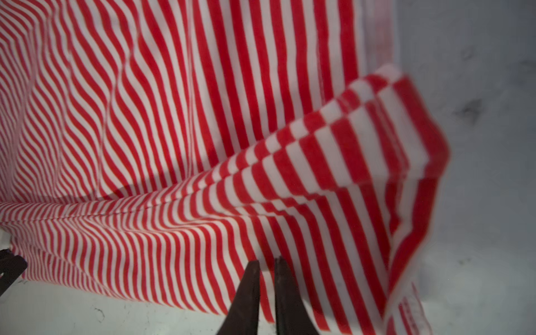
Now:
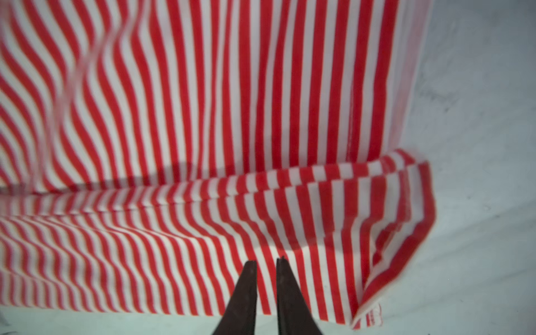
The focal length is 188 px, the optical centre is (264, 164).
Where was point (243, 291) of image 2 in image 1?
on the gripper
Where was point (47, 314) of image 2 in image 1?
out of view
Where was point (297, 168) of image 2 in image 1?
moved
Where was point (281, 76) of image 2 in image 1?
moved
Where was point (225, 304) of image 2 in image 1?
on the gripper
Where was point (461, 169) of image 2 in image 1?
out of view
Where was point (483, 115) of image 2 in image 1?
out of view
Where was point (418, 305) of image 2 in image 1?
out of view
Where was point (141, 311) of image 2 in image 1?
out of view
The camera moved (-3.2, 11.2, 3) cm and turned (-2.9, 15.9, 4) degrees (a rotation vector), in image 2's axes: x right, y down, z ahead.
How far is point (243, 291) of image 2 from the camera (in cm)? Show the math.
Match in image 1: it moves with the camera, so can't triangulate
Depth by eye ≈ 6.7 cm
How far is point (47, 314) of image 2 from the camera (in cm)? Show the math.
Match in image 1: out of view, so can't triangulate
Depth by eye ≈ 14.9 cm
